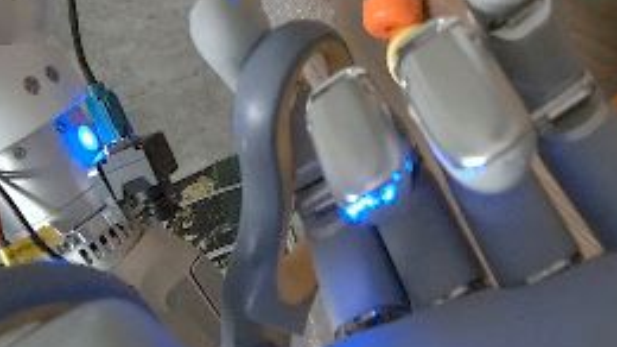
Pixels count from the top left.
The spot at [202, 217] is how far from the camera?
96.9 cm

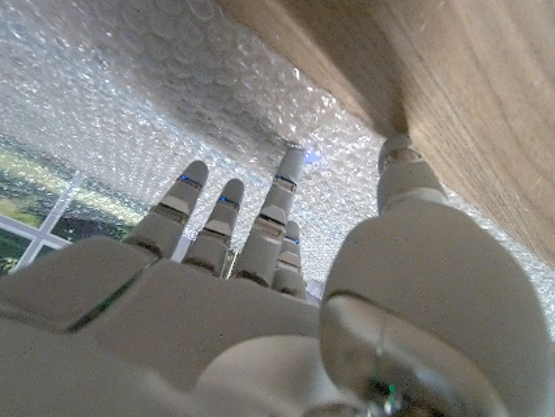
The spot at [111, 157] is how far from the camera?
29.1 cm

